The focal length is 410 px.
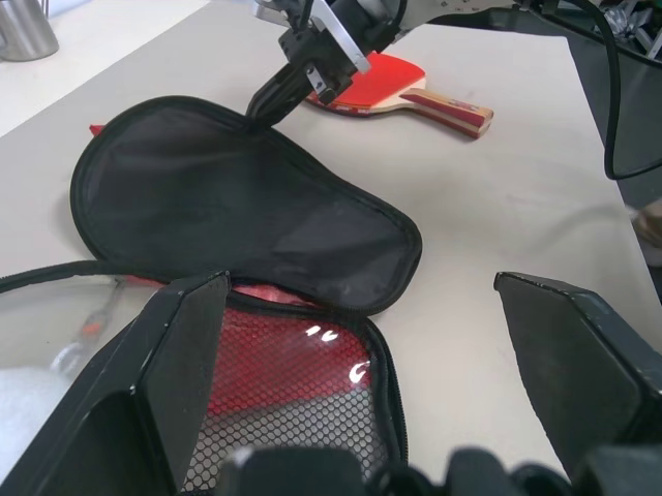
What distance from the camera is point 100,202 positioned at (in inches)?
12.22

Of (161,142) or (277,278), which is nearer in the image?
(277,278)

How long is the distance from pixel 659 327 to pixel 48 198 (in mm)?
457

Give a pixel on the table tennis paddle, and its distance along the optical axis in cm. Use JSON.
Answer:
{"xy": [383, 81], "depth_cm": 46.1}

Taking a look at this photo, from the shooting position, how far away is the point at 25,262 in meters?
0.285

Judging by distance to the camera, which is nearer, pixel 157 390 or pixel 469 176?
pixel 157 390

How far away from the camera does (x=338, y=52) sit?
29.5cm

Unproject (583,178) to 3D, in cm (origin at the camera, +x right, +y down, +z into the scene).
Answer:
(23.0, -6.6, 36.5)

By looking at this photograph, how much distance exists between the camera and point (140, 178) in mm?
325

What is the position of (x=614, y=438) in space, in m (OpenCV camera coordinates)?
(0.044, 0.029, 0.062)

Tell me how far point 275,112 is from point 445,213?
165 millimetres

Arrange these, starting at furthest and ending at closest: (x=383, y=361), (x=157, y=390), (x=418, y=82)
(x=418, y=82)
(x=383, y=361)
(x=157, y=390)

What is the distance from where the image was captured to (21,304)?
0.262 m

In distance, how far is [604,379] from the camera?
2.54 inches

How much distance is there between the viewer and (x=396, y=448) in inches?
7.99

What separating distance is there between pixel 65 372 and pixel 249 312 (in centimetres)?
11.0

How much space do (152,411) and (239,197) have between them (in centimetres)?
27.4

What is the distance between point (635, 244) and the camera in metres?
0.309
